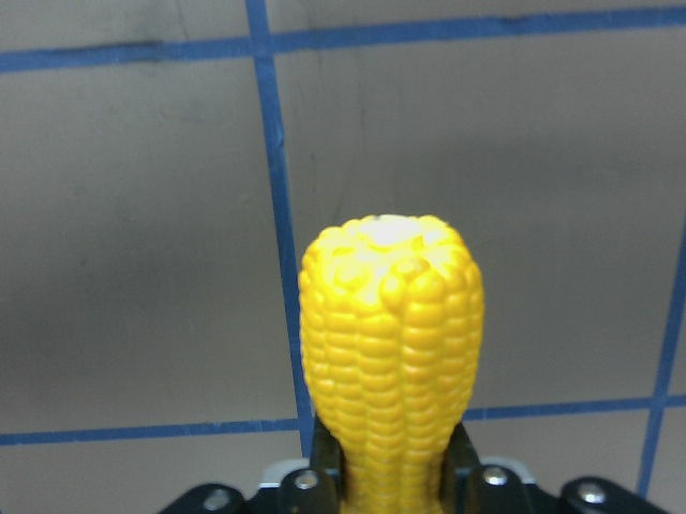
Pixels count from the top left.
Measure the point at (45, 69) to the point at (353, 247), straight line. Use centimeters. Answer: Somewhere around 23.1 centimeters.
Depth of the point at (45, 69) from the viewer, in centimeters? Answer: Maybe 25.6 centimeters.
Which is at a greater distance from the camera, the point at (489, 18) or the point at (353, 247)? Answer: The point at (489, 18).
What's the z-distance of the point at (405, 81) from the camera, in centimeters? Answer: Looks like 25.5 centimeters.
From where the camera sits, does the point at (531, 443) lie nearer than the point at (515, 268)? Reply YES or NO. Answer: NO
